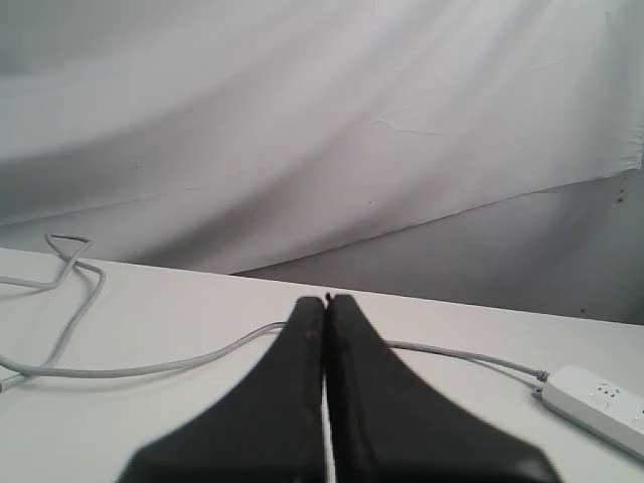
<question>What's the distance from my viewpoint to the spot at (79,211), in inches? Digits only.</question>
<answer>28.7</answer>
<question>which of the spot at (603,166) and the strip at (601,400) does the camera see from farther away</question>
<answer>spot at (603,166)</answer>
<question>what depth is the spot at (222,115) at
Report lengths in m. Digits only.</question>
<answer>0.715</answer>
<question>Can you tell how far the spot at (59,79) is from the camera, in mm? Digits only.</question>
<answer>673</answer>
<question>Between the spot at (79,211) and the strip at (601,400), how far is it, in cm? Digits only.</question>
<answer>69.0</answer>
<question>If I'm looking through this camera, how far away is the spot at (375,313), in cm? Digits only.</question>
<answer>63.5</answer>
